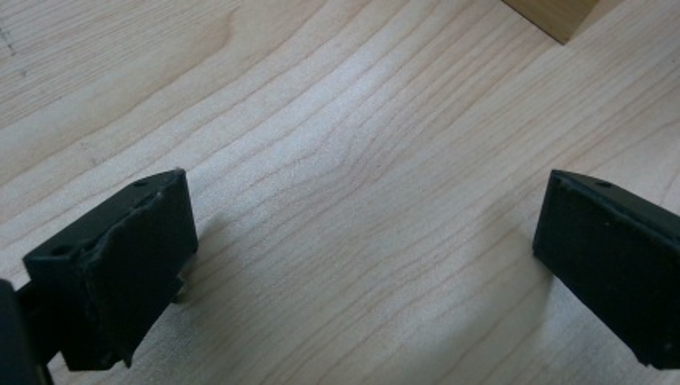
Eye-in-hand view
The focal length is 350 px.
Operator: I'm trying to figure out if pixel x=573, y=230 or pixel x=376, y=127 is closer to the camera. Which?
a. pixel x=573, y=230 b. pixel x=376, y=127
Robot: a
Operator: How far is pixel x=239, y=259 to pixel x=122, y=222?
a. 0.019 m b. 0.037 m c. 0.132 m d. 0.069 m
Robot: b
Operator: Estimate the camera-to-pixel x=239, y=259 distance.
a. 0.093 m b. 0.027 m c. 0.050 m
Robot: a
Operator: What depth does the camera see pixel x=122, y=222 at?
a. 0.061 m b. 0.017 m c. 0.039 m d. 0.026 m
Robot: a
